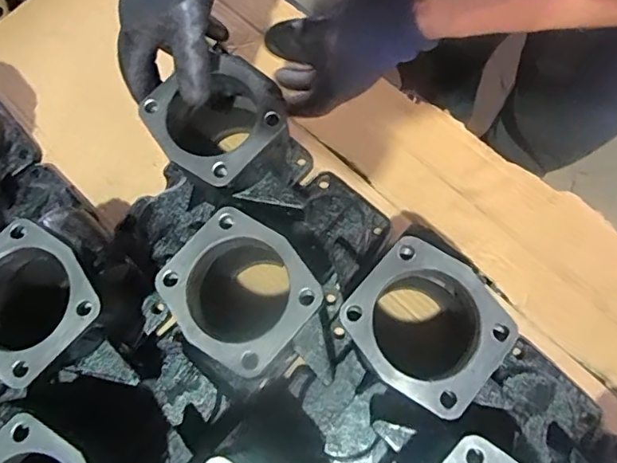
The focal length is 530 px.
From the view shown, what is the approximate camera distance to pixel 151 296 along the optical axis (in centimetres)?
50.1

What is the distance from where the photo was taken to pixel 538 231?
50.9 centimetres

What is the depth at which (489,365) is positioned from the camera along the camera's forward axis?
35.8 cm

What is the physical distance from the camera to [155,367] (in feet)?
1.614

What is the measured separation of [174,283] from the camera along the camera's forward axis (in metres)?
0.387

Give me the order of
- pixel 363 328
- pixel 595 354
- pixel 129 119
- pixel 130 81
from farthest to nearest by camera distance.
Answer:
pixel 129 119 > pixel 595 354 > pixel 130 81 > pixel 363 328

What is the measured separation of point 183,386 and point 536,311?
1.039 feet

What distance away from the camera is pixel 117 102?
1.865 feet

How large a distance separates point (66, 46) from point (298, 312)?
0.429 metres

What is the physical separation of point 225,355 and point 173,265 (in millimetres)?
73

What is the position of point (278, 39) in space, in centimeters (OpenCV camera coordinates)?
(-2.4, -15.4, 41.4)

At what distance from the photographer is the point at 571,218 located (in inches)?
20.10

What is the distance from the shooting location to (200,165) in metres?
0.402

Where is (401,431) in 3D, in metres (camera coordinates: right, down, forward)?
(0.069, 0.146, 0.414)

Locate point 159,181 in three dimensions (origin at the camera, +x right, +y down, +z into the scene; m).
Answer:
(-0.147, -0.051, 0.529)

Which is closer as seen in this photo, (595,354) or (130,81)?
(130,81)

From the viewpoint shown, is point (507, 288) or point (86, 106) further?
point (86, 106)

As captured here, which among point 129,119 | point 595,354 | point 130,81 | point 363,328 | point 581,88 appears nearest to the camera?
point 363,328

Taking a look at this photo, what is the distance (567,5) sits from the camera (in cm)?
31.5

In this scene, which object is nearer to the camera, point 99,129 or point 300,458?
point 300,458

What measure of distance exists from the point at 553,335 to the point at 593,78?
33.8 cm

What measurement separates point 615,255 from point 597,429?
0.154 m

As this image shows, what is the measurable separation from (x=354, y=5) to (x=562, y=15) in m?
0.139
